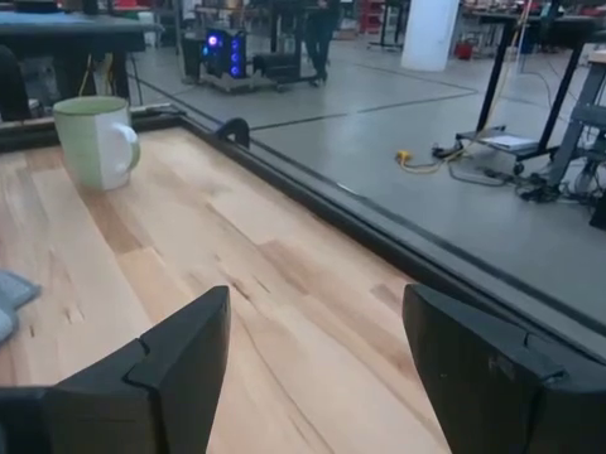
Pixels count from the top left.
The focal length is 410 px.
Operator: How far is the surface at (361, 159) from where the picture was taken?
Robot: about 3.13m
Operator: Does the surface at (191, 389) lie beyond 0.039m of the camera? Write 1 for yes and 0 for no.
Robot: 1
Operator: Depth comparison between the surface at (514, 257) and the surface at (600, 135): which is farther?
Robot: the surface at (600, 135)
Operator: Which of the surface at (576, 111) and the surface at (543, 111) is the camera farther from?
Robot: the surface at (543, 111)
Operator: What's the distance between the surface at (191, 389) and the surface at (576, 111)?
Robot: about 3.02m
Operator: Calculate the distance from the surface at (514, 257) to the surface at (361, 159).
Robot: about 1.39m
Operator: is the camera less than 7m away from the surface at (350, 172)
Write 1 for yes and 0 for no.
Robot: 1
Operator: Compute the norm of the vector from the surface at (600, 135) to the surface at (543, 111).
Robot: about 1.45m
